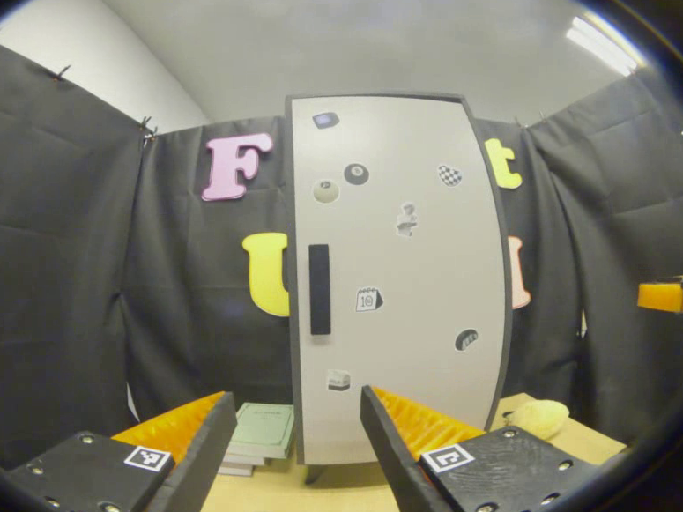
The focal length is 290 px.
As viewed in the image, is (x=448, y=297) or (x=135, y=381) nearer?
(x=448, y=297)

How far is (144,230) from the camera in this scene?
934 millimetres

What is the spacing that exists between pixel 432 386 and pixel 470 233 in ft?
1.05

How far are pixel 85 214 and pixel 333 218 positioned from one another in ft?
3.12

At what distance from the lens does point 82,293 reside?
669 millimetres

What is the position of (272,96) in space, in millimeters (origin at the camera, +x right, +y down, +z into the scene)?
(-621, -1810, 2332)

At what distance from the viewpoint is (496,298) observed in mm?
462

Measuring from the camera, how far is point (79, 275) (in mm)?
667

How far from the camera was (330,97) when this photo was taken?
53.9cm

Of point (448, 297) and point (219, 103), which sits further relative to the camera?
point (219, 103)

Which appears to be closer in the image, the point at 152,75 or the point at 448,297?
the point at 448,297

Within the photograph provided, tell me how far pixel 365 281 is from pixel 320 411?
286 millimetres

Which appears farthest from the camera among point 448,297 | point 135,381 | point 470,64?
point 470,64

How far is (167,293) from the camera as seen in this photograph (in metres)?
0.91

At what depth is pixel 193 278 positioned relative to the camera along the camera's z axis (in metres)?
0.94

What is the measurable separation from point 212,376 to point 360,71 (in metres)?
2.75

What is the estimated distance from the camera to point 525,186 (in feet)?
3.80

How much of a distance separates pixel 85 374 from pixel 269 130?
4.437ft

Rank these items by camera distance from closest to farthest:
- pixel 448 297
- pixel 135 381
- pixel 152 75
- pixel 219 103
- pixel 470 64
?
pixel 448 297
pixel 135 381
pixel 152 75
pixel 470 64
pixel 219 103

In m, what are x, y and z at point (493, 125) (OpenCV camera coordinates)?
(0.865, -0.791, 1.235)

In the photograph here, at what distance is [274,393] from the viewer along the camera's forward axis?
891 mm

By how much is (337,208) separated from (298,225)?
0.08 metres

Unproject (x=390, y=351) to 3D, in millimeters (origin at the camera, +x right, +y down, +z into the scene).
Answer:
(91, 188, 464)
